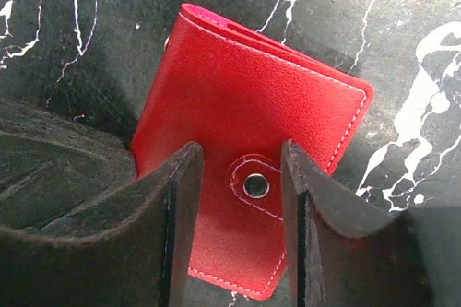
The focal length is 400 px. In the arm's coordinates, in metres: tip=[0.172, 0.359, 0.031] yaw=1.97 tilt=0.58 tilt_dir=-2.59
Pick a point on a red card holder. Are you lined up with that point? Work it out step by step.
Red card holder: pixel (243, 95)
Going straight down, the gripper lands at: (239, 149)
Gap right in the picture ≈ 0.002 m
Gap up in the picture ≈ 0.021 m
Picture right, in the arm's axes = (cos(yaw), sin(yaw)) = (cos(1.97), sin(1.97)) = (-0.389, 0.921)
Picture up, in the arm's axes = (-sin(yaw), cos(yaw)) = (-0.921, -0.389)
Move = gap right × picture right + gap up × picture up = 0.002 × (-0.389, 0.921) + 0.021 × (-0.921, -0.389) = (-0.020, -0.006) m
Goal = tip + move = (0.172, 0.359) + (-0.020, -0.006) = (0.152, 0.353) m
Length of the move = √((-0.020)² + (-0.006)²) = 0.021 m
Lined up (within 0.02 m)? 0.021 ≥ 0.02, so no
